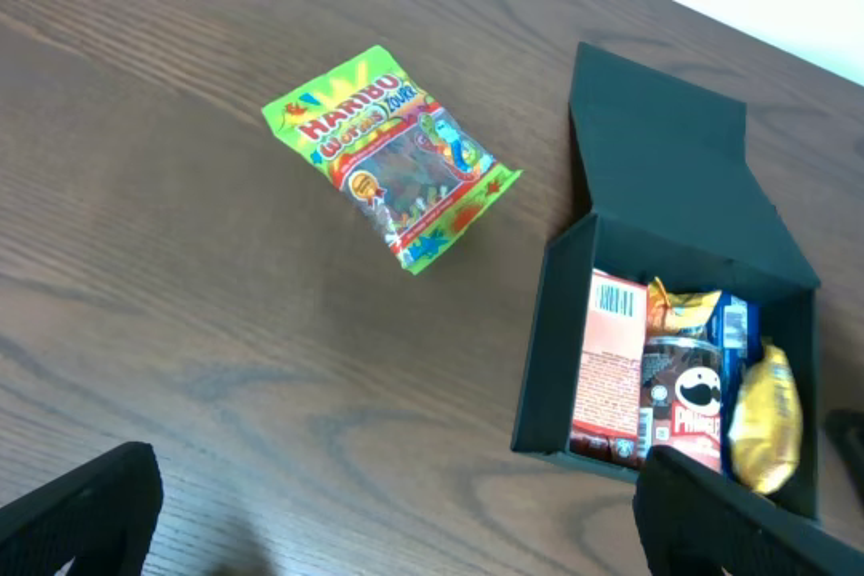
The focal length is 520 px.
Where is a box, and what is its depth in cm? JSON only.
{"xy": [679, 173], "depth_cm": 47.3}
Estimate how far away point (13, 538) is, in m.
0.06
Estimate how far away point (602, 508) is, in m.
0.41
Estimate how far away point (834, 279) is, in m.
0.51
